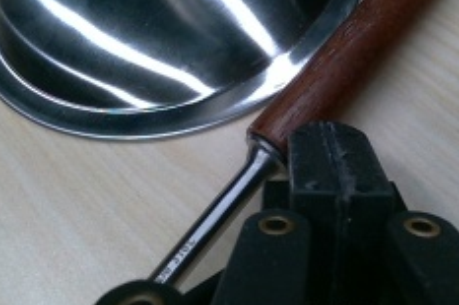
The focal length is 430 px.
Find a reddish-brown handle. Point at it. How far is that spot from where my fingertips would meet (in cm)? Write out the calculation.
Where the fingertips would meet: at (314, 148), depth ≈ 11.2 cm
Reddish-brown handle: at (329, 81), depth ≈ 12.0 cm
Ahead = object depth - fingertip depth = 12.0 - 11.2 = 0.8 cm
Right of the fingertips ≈ 0.5 cm
Down from the fingertips ≈ -1.8 cm
Distance = √(ahead² + right² + down²) = √(0.8² + 0.5² + (-1.8)²) = 2.0 cm
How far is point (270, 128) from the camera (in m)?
0.096
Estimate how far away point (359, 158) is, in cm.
8.2
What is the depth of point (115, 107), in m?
0.133
